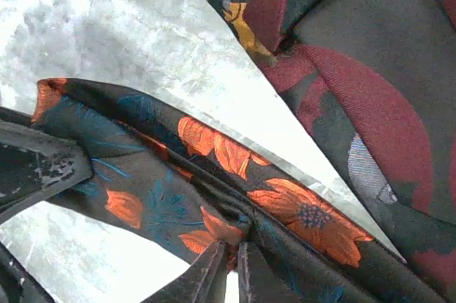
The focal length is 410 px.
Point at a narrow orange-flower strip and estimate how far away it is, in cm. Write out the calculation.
Pixel: (292, 203)
Opposite edges: (274, 190), (360, 255)
Size in the image = sqrt((360 - 274)**2 + (255 - 190)**2) = 108 px
True size ~ 3.5 cm
Distance = focal length * true size / size in the image = 410 * 3.5 / 108 = 13.3 cm
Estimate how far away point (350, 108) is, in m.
0.11
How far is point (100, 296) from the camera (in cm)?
21.9
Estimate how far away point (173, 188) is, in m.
0.14
